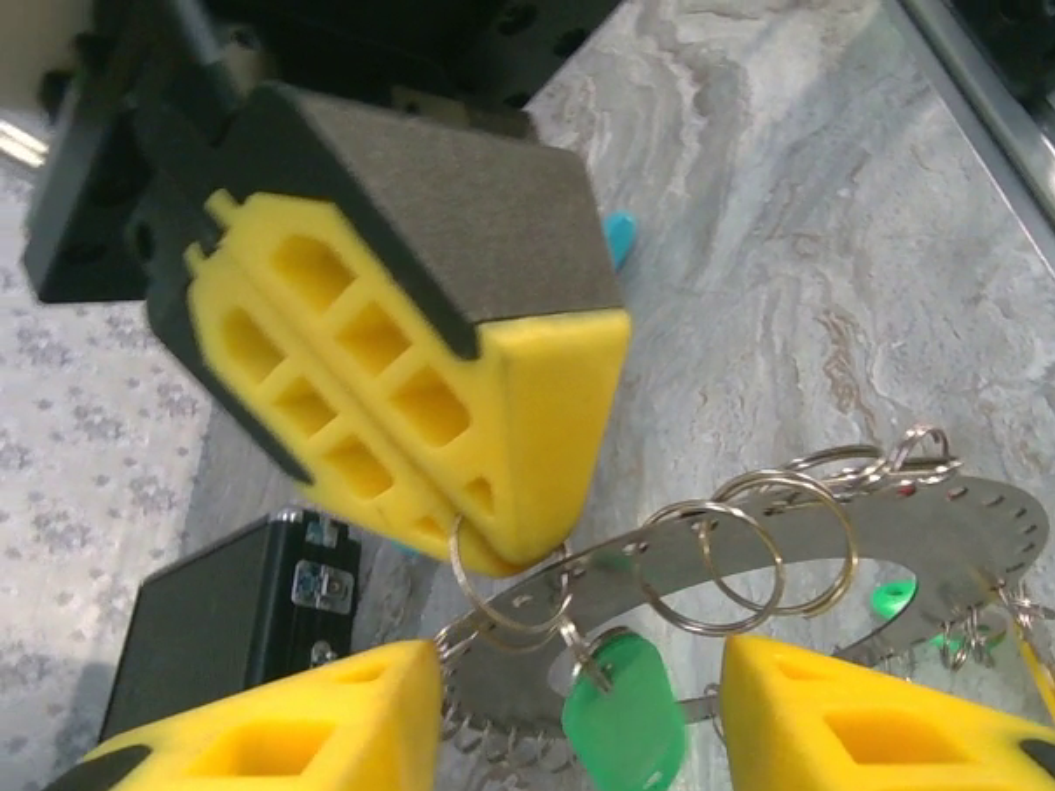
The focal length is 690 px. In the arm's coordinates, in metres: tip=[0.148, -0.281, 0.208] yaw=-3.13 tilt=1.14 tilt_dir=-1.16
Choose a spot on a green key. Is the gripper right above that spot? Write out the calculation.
Green key: at (626, 713)
Where the gripper would land: (961, 767)
Offset right in the image ≈ -0.011 m
Offset up in the image ≈ -0.001 m
Image right, in the arm's axes = (cos(yaw), sin(yaw)) = (cos(-3.13), sin(-3.13)) = (-1.000, -0.012)
Image up, in the arm's axes = (-sin(yaw), cos(yaw)) = (0.012, -1.000)
Move = offset right × image right + offset up × image up = -0.011 × (-1.000, -0.012) + (-0.001) × (0.012, -1.000) = (0.011, 0.001) m
Goal = tip + move = (0.148, -0.281) + (0.011, 0.001) = (0.159, -0.280) m
Length of the move = √(0.011² + 0.001²) = 0.011 m
Lined up (within 0.02 m)? 0.011 < 0.02, so yes
